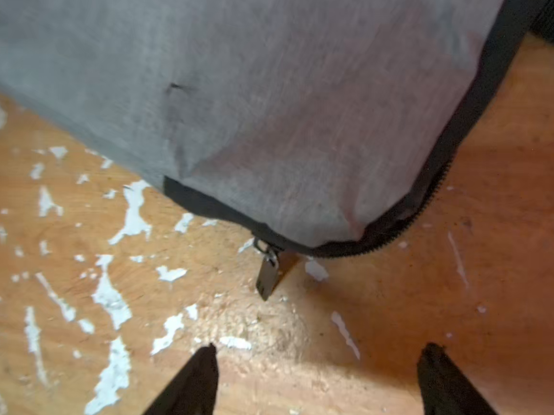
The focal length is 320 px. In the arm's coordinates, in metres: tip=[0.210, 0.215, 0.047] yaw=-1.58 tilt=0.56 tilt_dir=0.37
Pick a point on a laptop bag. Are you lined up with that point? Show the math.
Laptop bag: pixel (267, 50)
Going straight down, the gripper lands at: (343, 325)
Offset right in the picture ≈ -0.016 m
Offset up in the picture ≈ 0.087 m
Picture right, in the arm's axes = (cos(yaw), sin(yaw)) = (cos(-1.58), sin(-1.58)) = (-0.009, -1.000)
Picture up, in the arm's axes = (-sin(yaw), cos(yaw)) = (1.000, -0.009)
Move = offset right × picture right + offset up × picture up = -0.016 × (-0.009, -1.000) + 0.087 × (1.000, -0.009) = (0.087, 0.015) m
Target = tip + move = (0.210, 0.215) + (0.087, 0.015) = (0.297, 0.230) m
Length of the move = √(0.087² + 0.015²) = 0.088 m
Lined up (within 0.02 m)? 0.088 ≥ 0.02, so no
